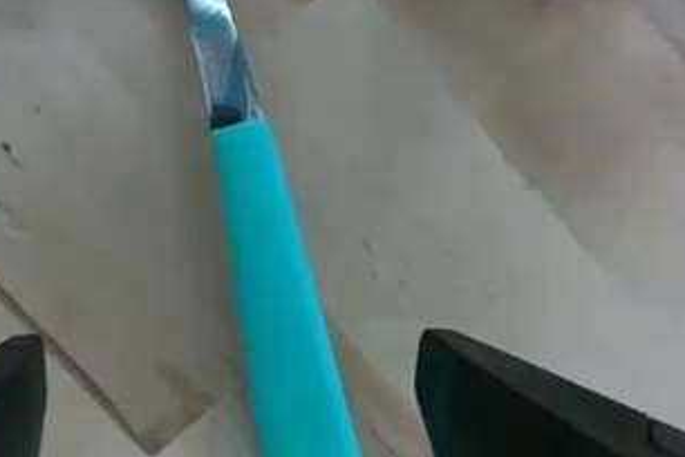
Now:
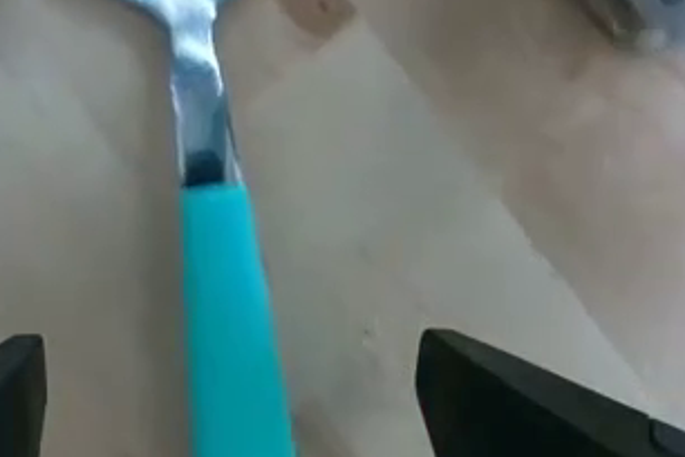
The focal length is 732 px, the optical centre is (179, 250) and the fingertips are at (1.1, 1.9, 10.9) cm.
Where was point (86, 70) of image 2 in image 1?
[111, 32]
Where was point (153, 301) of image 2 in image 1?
[186, 229]
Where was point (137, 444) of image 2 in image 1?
[175, 355]
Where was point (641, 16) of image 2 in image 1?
out of view
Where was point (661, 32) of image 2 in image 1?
out of view
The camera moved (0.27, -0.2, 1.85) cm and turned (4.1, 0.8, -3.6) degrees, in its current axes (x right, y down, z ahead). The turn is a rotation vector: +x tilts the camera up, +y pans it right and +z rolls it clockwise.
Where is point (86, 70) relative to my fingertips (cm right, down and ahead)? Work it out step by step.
Same point in image 1: (111, 32)
Lens distortion: small
Without the rotation = (111, 32) rotated by (-4.1, -0.8, 3.6) degrees = (114, 84)
Parallax in x = 114 - 86 = 28 px
Pixels from centre = 114 - 179 = -65 px
Depth = (focal length * move right - pixels from centre * move ahead) / parallax = (732 * 0.27 - (-65) * 1.85) / 28 = (197.64 - (-120.25)) / 28 = 317.89 / 28 = 11.4 cm
Right of the camera = (x - centre x) * depth / focal length = (86 - 179) * 11.4 / 732 = -1.4 cm
Down from the camera = (y - centre y) * depth / focal length = (70 - 250) * 11.4 / 732 = -2.8 cm
Offset = (right, down, depth) - fingertips = (-1.4, -2.8, 11.4) - (1.1, 1.9, 10.9) = (-2.5, -4.7, 0.5) cm
Between the fingers? no
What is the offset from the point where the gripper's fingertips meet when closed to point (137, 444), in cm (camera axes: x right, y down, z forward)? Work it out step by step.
Same point in image 1: (175, 355)
Lens distortion: small
Without the rotation = (175, 355) rotated by (-4.1, -0.8, 3.6) degrees = (156, 408)
Parallax in y = 408 - 444 = -36 px
Pixels from centre = 408 - 250 = 158 px
Depth = (focal length * move down - pixels from centre * move ahead) / parallax = (732 * (-0.2) - 158 * 1.85) / (-36) = (-146.4 - 292.3) / (-36) = -438.7 / (-36) = 12.2 cm
Right of the camera = (x - centre x) * depth / focal length = (137 - 179) * 12.2 / 732 = -0.7 cm
Down from the camera = (y - centre y) * depth / focal length = (444 - 250) * 12.2 / 732 = 3.2 cm
Offset = (right, down, depth) - fingertips = (-0.7, 3.2, 12.2) - (1.1, 1.9, 10.9) = (-1.8, 1.3, 1.3) cm
Between the fingers? maybe
